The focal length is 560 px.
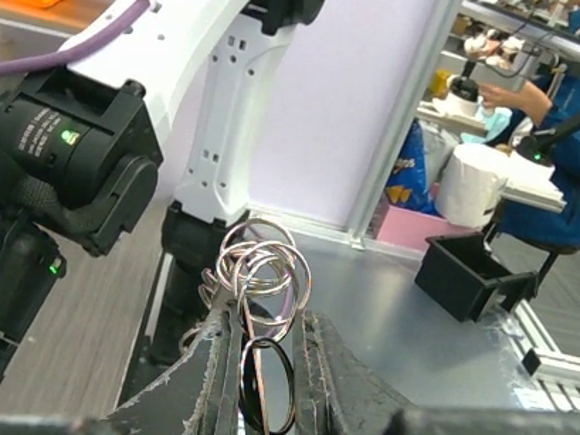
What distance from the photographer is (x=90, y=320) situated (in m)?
0.58

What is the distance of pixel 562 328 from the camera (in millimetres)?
2609

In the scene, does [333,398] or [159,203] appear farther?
[159,203]

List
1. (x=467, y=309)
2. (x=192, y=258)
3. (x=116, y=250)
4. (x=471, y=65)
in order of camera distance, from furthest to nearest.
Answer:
(x=471, y=65) → (x=467, y=309) → (x=116, y=250) → (x=192, y=258)

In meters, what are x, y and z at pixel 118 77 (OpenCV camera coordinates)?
(-0.090, -0.074, 0.296)

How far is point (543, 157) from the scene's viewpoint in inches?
56.51

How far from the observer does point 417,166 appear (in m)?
0.90

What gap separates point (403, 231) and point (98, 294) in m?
0.53

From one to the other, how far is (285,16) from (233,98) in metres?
0.08

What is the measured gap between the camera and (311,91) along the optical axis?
2.773ft

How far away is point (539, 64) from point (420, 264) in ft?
1.30

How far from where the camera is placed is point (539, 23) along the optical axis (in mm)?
925

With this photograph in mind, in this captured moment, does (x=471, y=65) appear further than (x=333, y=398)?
Yes

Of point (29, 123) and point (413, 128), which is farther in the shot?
point (413, 128)

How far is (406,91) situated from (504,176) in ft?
0.74

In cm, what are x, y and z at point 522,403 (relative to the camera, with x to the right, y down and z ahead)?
(29.0, 23.2, 68.2)

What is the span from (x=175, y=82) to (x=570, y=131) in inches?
51.59

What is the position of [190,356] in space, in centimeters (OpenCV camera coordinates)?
(-1.8, 2.6, 10.1)

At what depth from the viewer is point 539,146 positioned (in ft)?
4.65

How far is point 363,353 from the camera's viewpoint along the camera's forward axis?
0.68 metres

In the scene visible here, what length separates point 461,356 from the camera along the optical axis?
28.85 inches

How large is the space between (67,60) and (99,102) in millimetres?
28

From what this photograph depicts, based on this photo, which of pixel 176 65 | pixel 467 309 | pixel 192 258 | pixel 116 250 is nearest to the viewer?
pixel 176 65
